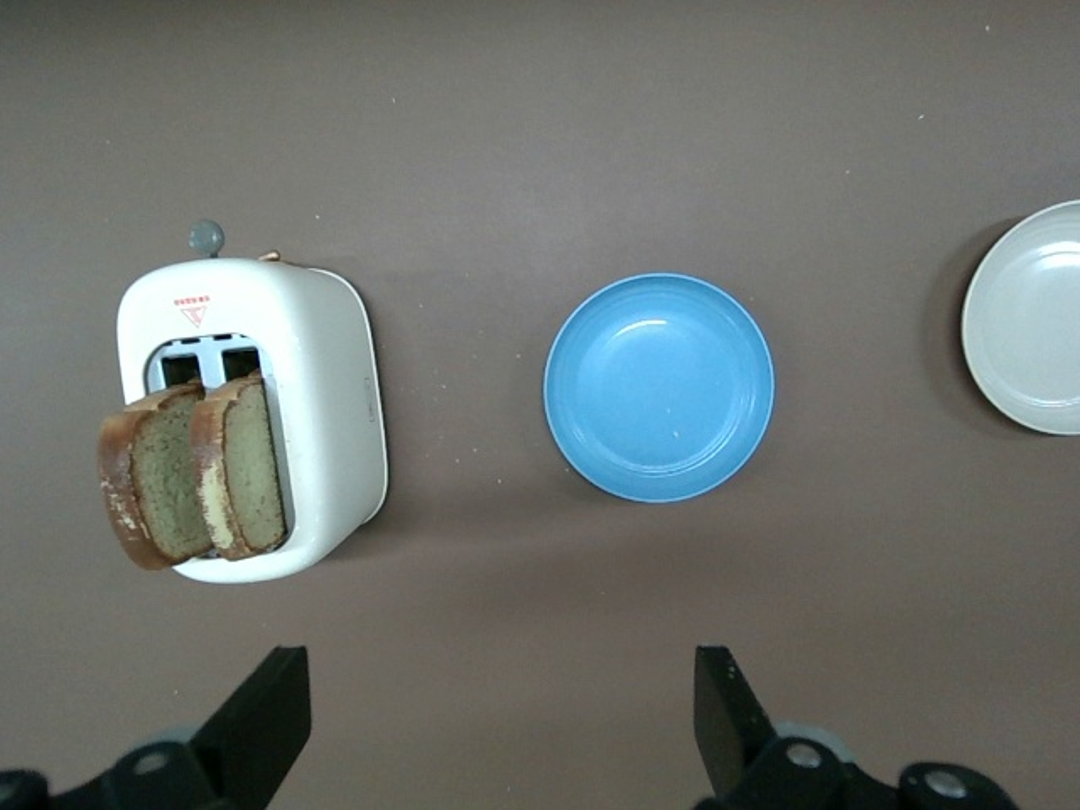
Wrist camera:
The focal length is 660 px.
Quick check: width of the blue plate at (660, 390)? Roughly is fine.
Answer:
20 cm
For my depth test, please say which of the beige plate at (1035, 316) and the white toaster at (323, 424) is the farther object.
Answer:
the beige plate
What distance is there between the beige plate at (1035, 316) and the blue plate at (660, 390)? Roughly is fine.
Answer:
33 cm
